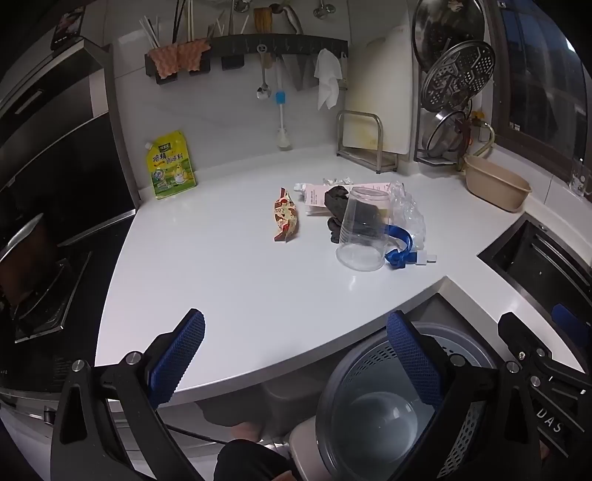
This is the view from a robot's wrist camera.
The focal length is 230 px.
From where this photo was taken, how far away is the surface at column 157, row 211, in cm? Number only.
49.4
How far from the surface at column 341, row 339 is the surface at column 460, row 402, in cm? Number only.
18.7
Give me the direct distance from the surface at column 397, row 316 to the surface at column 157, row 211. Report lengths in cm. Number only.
57.6
